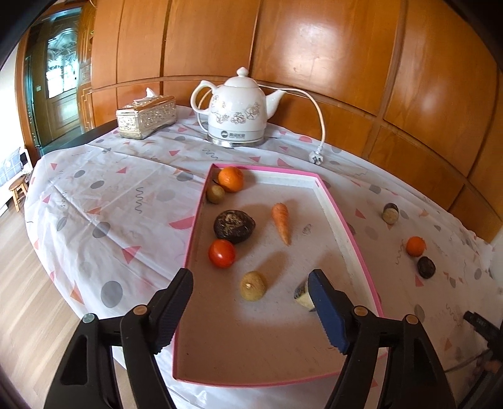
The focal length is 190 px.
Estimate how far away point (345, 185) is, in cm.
35.8
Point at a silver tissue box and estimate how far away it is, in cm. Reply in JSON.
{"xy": [140, 118], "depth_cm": 41.0}
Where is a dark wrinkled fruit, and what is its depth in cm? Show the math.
Position in the image: (234, 226)
Opposite edges: (215, 219), (252, 232)
Size in the image = √((252 − 215)² + (232 − 219)²) = 39 px
Actual size ≈ 4.4 cm
Depth = focal length × actual size / size in the image = 190 × 4.4 / 39 = 21.4 cm
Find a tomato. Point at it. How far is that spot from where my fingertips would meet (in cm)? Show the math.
Where the fingertips would meet: pixel (249, 269), depth ≈ 13.1 cm
Tomato: pixel (220, 252), depth ≈ 18.4 cm
Ahead = object depth − fingertip depth = 18.4 − 13.1 = 5.3 cm
Right of the fingertips ≈ -2.8 cm
Down from the fingertips ≈ -0.3 cm
Straight-line distance = √(ahead² + right² + down²) = √(5.3² + (-2.8)² + (-0.3)²) = 6.0 cm
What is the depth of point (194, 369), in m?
0.12
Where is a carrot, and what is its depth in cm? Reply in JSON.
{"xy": [280, 210], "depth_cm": 24.9}
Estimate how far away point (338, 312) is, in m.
0.07
